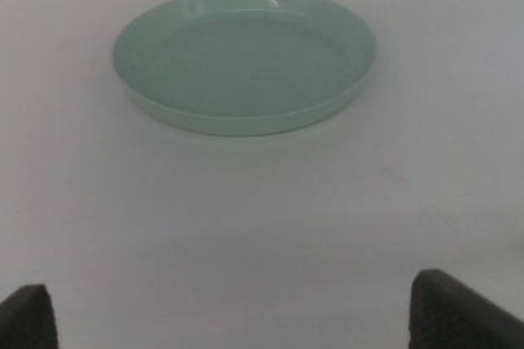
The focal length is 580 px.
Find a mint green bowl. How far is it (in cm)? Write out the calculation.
Position in the image: (245, 59)
Edges: (112, 61), (372, 61)
Size in the image = 372 - 112 = 260 px
Real size ≈ 18.3 cm
Distance = focal length * real size / size in the image = 580 * 18.3 / 260 = 40.8 cm
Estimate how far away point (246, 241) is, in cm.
29.6
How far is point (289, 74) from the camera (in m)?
0.415
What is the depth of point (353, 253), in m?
0.287
